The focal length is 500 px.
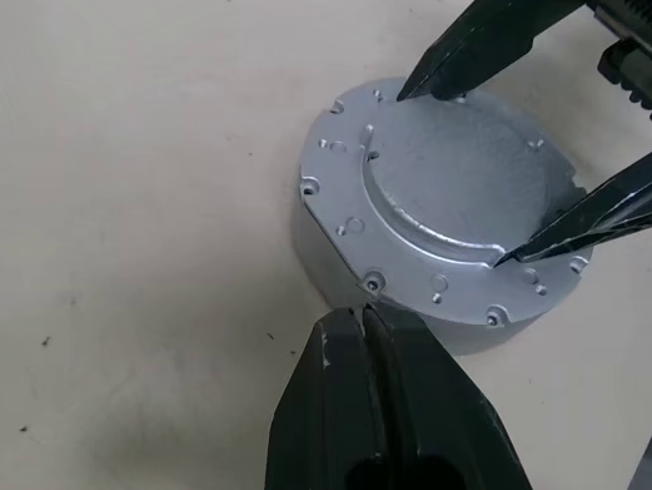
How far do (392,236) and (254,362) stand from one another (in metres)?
0.052

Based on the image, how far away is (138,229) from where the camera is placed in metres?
0.148

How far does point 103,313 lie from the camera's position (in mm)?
133

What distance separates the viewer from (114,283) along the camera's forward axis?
0.454ft

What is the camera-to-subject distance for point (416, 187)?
0.142 meters

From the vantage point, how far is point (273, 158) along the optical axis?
174mm

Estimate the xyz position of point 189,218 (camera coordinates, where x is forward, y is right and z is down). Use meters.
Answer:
(0.155, -0.043, -0.008)

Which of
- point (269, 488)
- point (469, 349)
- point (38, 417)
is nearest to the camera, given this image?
point (269, 488)

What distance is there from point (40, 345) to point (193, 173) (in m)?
0.071

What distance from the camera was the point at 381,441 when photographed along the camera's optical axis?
6.1 centimetres

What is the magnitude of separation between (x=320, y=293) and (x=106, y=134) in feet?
0.296

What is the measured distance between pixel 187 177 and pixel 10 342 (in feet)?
0.236

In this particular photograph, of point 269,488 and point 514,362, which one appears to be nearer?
point 269,488

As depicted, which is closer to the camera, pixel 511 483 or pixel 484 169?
pixel 511 483

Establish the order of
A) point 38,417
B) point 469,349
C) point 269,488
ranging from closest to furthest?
point 269,488 < point 38,417 < point 469,349

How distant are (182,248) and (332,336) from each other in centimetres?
8.3

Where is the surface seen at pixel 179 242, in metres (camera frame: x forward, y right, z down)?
(0.150, -0.045, -0.001)

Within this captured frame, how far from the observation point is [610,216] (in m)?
0.129

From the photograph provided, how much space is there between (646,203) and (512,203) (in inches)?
1.29

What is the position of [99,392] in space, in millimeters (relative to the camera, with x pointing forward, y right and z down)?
(123, -59, 38)

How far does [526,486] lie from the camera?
59mm

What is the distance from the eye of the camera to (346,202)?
139mm

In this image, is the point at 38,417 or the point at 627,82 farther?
the point at 627,82
